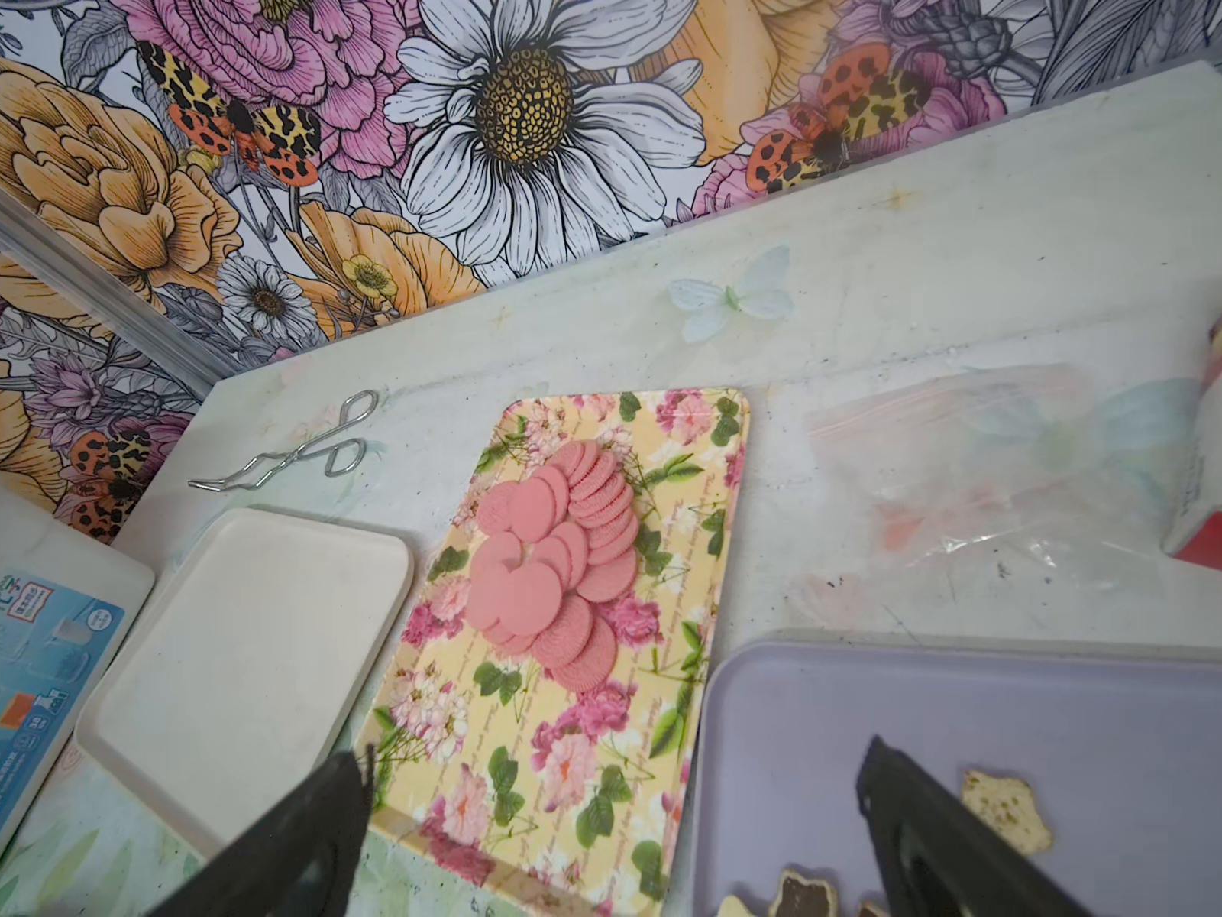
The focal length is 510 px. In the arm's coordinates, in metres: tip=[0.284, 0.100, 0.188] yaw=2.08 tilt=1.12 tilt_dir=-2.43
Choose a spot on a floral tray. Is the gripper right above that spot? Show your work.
Floral tray: pixel (531, 781)
Where the gripper would land: (773, 830)
Gap right in the picture: about -0.127 m
Gap up in the picture: about 0.023 m
Picture right, in the arm's axes = (cos(yaw), sin(yaw)) = (cos(2.08), sin(2.08)) = (-0.487, 0.873)
Picture up, in the arm's axes = (-sin(yaw), cos(yaw)) = (-0.873, -0.487)
Move = gap right * picture right + gap up * picture up = -0.127 * (-0.487, 0.873) + 0.023 * (-0.873, -0.487) = (0.042, -0.122) m
Goal = tip + move = (0.284, 0.100) + (0.042, -0.122) = (0.326, -0.022) m
Length of the move = sqrt(0.042^2 + (-0.122)^2) = 0.129 m
Lined up (within 0.02 m)? 0.129 >= 0.02, so no
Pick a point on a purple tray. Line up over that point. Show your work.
Purple tray: pixel (1192, 769)
Where the gripper would land: (773, 830)
Gap right in the picture: about 0.157 m
Gap up in the picture: about 0.017 m
Picture right, in the arm's axes = (cos(yaw), sin(yaw)) = (cos(2.08), sin(2.08)) = (-0.487, 0.873)
Picture up, in the arm's axes = (-sin(yaw), cos(yaw)) = (-0.873, -0.487)
Move = gap right * picture right + gap up * picture up = 0.157 * (-0.487, 0.873) + 0.017 * (-0.873, -0.487) = (-0.091, 0.129) m
Goal = tip + move = (0.284, 0.100) + (-0.091, 0.129) = (0.193, 0.229) m
Length of the move = sqrt((-0.091)^2 + 0.129^2) = 0.158 m
Already lined up (within 0.02 m)? 0.158 >= 0.02, so no
